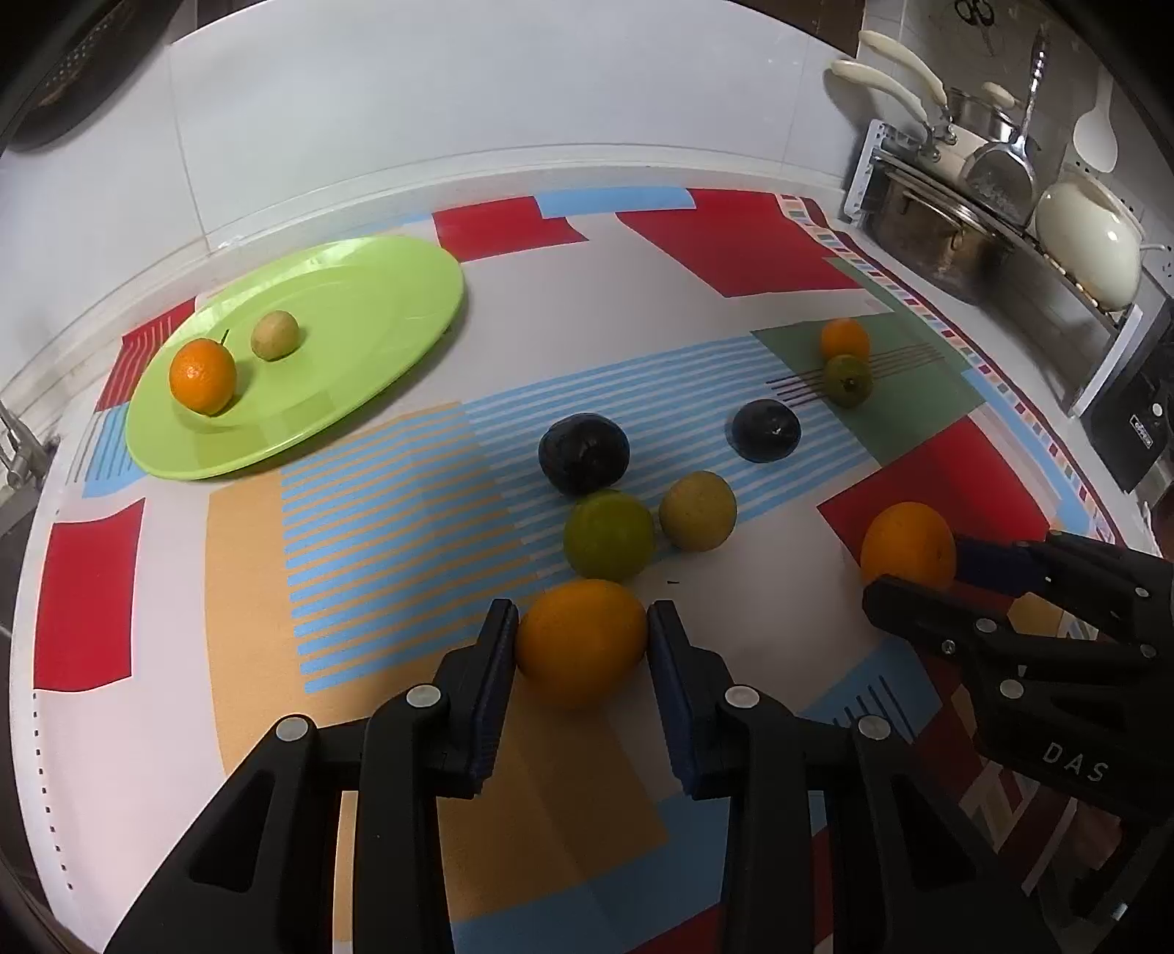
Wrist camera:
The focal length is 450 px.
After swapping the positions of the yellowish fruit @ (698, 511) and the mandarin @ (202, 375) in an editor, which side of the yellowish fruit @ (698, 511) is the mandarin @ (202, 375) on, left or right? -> right
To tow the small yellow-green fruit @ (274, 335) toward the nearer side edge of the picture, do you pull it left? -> yes
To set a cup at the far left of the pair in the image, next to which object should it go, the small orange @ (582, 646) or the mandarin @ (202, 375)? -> the mandarin
